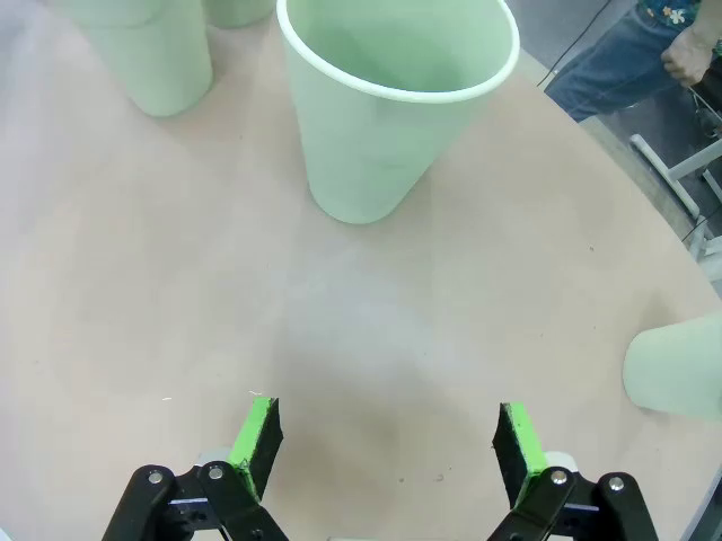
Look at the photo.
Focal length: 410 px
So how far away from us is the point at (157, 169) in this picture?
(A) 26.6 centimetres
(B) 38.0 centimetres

A

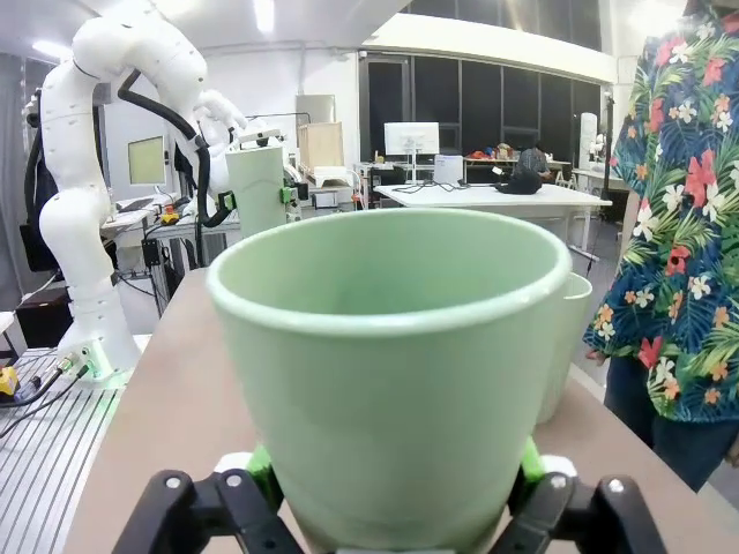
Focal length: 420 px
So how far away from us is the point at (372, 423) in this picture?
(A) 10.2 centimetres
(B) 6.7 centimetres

B

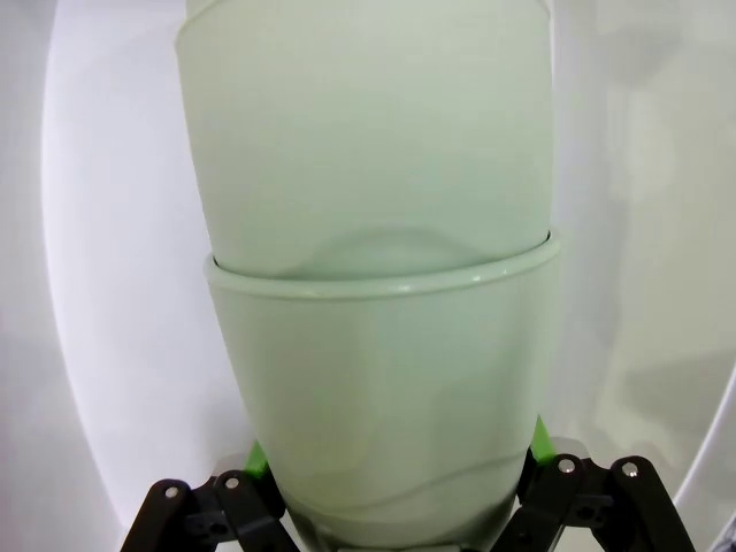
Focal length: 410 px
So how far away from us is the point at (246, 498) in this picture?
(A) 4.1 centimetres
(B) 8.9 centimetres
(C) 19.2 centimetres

B

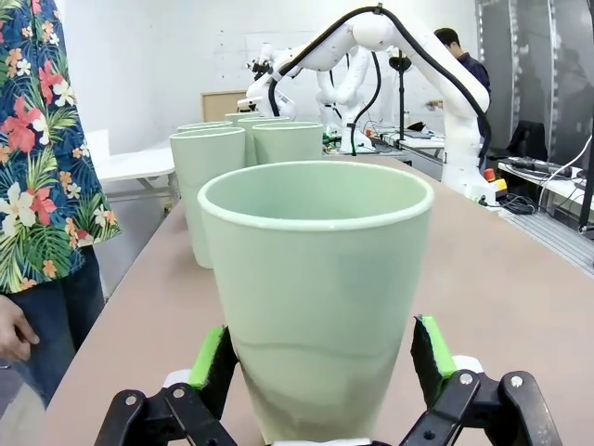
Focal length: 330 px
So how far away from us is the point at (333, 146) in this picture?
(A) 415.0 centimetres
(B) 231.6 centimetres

B

